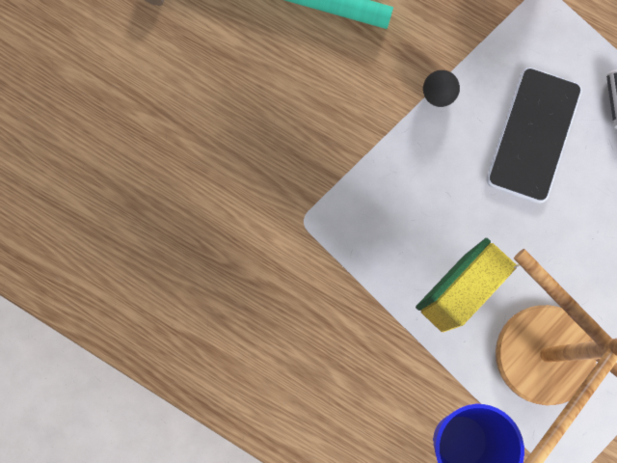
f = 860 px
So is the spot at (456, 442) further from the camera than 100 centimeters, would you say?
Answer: no
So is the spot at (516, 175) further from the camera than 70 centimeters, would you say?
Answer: yes
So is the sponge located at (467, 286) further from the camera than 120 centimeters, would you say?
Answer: no
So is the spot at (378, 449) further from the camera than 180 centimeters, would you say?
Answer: no
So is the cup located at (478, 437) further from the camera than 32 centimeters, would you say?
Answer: yes
